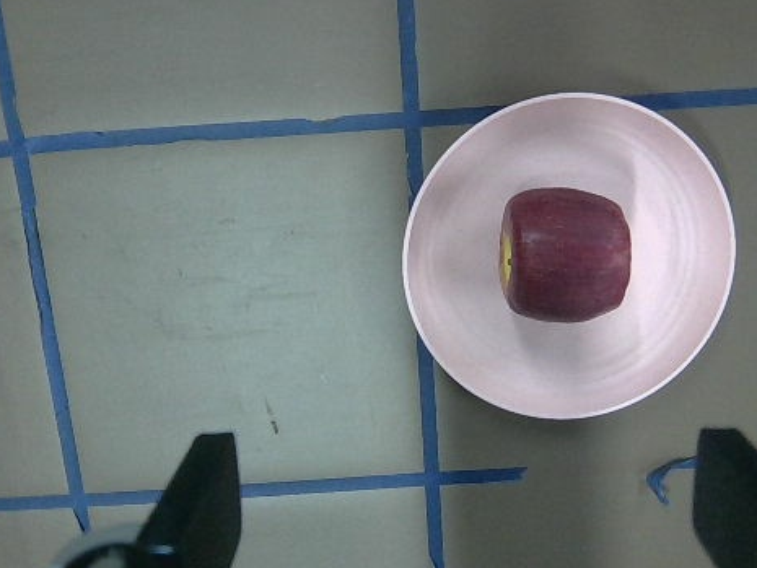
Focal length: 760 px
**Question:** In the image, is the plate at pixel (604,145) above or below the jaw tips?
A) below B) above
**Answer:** B

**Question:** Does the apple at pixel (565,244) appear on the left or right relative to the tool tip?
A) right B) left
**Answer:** A

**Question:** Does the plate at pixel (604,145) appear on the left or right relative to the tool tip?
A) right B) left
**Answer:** A

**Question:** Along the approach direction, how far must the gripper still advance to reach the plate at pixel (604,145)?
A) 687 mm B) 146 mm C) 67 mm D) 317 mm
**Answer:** D

